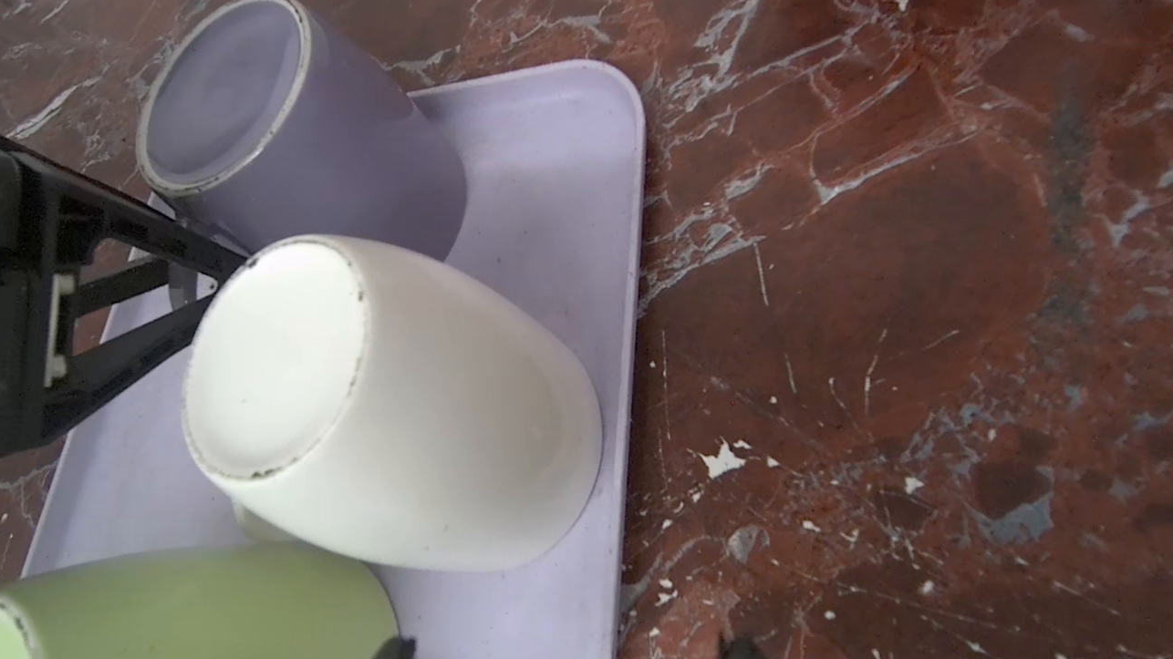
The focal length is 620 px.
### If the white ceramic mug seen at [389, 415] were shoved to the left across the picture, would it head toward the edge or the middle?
the edge

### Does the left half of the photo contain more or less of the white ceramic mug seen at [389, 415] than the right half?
more

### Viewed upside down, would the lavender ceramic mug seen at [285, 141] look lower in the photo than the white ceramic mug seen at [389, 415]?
yes

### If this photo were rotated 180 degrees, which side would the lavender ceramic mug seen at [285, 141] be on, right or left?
right

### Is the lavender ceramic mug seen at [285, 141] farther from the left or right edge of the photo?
right

